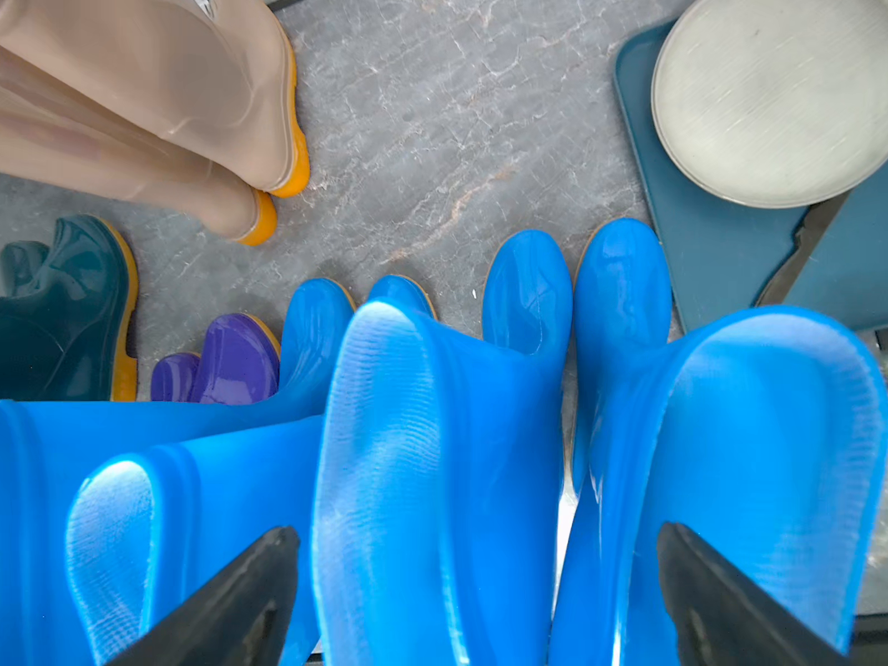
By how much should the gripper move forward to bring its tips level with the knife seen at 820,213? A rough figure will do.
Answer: 28 centimetres
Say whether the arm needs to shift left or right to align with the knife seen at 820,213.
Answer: right
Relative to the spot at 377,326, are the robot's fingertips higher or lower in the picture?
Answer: lower
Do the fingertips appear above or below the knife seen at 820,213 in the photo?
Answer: below
